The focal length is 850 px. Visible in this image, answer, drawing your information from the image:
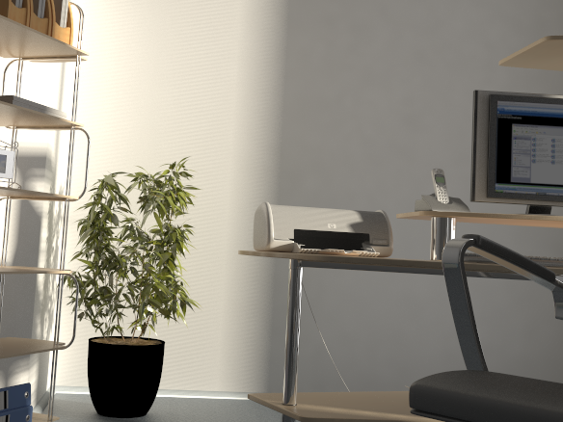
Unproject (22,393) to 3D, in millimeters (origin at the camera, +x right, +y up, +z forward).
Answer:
(-812, -572, 2711)

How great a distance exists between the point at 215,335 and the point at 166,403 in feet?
1.39

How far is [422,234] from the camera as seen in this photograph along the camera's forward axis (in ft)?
14.6

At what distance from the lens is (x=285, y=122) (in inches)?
172

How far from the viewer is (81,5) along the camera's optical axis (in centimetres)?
425

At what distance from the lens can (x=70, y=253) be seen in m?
4.20

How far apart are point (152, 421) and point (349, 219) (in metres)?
1.40

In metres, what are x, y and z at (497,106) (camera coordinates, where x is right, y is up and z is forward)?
(0.72, 0.35, 2.85)

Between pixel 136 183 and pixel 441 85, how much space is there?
1701 mm

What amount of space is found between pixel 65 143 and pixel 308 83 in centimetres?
127

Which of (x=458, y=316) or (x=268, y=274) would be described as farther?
(x=268, y=274)

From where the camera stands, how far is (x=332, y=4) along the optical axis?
14.5ft

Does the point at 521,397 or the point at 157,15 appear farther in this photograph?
the point at 157,15

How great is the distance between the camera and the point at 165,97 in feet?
14.1

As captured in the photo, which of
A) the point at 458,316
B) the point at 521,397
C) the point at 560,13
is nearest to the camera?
the point at 521,397

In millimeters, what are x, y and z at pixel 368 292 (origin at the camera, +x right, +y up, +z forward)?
(444, -413, 4403)

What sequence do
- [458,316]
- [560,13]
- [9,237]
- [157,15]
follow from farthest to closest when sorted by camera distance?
[560,13] > [157,15] > [9,237] > [458,316]

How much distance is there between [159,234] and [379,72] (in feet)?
4.86

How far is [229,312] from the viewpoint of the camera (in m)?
4.30

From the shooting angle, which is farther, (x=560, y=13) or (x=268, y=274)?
(x=560, y=13)

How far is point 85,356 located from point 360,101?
1.88 m

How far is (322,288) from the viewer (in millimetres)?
4369

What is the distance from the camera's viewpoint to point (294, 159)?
4374 millimetres
